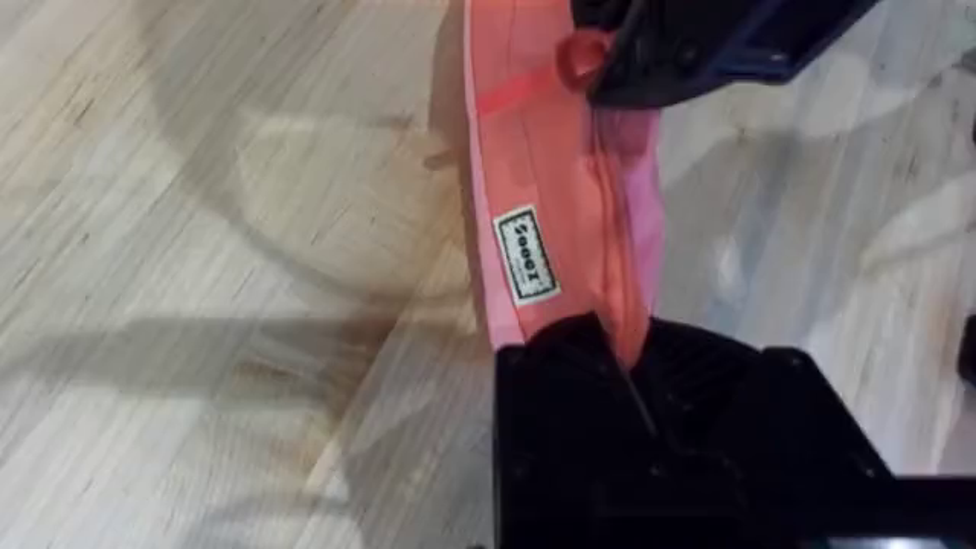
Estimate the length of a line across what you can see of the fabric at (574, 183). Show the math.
Physical size ≈ 6.7 cm
Endpoints: (472, 188), (658, 179)
Size in pixels = sqrt((658 - 472)^2 + (188 - 179)^2) = 186 px
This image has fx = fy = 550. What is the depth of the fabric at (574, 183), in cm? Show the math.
Depth = focal length * physical size / size in pixels = 550 * 6.7 / 186 = 19.8 cm
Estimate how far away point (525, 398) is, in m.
0.144
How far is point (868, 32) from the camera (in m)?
0.379
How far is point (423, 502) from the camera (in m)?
0.230
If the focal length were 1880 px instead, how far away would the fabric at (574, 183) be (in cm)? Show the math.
Depth = focal length * physical size / size in pixels = 1880 * 6.7 / 186 = 67.7 cm
